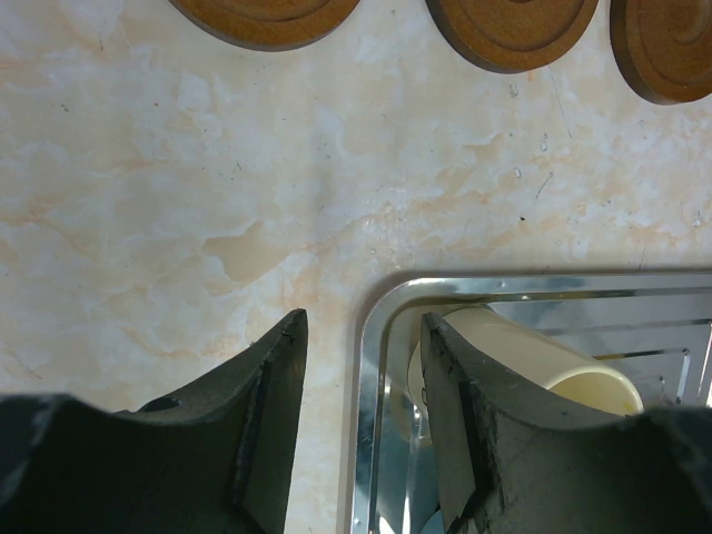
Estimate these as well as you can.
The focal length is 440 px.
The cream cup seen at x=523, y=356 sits 93 millimetres from the gripper's fingertips.
